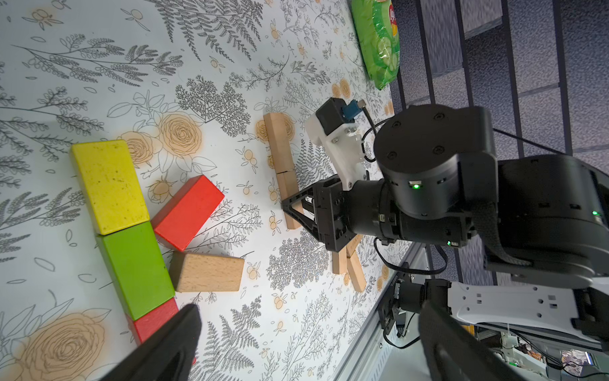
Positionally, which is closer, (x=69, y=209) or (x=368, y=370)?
(x=69, y=209)

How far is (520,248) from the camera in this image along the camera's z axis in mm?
160

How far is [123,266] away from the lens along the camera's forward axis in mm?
160

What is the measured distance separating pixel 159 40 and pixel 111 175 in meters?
0.136

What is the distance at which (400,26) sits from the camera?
0.690 m

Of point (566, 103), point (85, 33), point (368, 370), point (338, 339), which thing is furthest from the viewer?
point (566, 103)

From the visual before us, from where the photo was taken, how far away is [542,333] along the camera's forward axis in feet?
1.126

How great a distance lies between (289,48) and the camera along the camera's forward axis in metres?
0.350

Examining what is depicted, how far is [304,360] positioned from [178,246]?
0.247 metres

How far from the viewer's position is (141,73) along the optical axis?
0.201m

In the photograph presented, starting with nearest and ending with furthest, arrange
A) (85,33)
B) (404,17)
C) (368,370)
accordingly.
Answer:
(85,33)
(368,370)
(404,17)

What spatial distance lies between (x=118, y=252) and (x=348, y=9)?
602 mm

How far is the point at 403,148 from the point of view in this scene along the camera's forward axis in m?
0.151

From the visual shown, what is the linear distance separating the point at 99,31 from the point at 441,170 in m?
0.275

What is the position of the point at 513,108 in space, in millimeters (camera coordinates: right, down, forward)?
(543, -200, 575)

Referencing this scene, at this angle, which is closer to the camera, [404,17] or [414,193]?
[414,193]

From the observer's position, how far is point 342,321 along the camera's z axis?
0.398 metres

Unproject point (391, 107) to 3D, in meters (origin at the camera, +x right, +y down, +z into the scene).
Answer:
(0.259, -0.233, 0.667)

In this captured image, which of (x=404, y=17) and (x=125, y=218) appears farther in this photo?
(x=404, y=17)

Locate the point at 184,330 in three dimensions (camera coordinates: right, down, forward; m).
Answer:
(-0.045, 0.050, 0.087)

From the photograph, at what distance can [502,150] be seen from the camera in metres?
0.608

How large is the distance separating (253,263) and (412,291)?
435 mm

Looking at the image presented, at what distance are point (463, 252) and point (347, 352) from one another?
1.847ft
